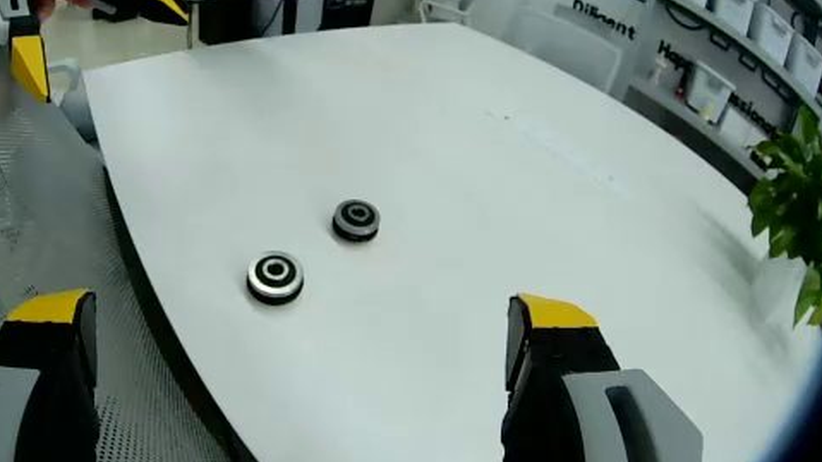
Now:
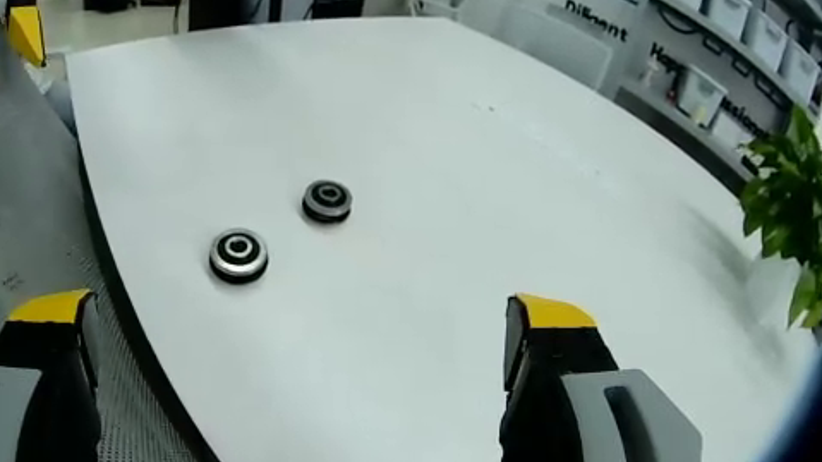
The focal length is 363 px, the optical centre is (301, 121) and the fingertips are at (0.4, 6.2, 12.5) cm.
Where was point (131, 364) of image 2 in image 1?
[165, 378]
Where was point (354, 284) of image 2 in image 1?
[385, 300]
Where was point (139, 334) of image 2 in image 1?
[179, 352]
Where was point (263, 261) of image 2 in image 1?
[299, 282]
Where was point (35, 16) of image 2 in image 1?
[38, 45]
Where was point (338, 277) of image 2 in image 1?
[370, 294]
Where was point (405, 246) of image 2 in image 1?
[431, 261]
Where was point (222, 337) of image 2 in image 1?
[262, 355]
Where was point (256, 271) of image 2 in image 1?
[292, 292]
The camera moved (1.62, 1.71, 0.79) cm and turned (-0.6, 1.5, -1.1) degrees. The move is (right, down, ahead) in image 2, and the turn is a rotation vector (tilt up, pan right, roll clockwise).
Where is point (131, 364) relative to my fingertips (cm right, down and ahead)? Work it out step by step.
Same point in image 1: (165, 378)
Lens distortion: too large to triangulate
Estimated depth ≈ 18.0 cm
Right of the camera ≈ -11.2 cm
Down from the camera ≈ 16.0 cm
From the fingertips = (right, down, depth) − fingertips = (-11.2, 16.0, 18.0) − (0.4, 6.2, 12.5) = (-11.6, 9.8, 5.5) cm
If I closed now, would that point be between the fingertips? no
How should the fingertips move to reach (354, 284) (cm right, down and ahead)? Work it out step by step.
Same point in image 1: (385, 300)
Lens distortion: too large to triangulate
Estimated depth ≈ 25.4 cm
Right of the camera ≈ 4.0 cm
Down from the camera ≈ 12.3 cm
From the fingertips = (right, down, depth) − fingertips = (4.0, 12.3, 25.4) − (0.4, 6.2, 12.5) = (3.6, 6.1, 12.9) cm
If I closed now, would that point be between the fingertips? no
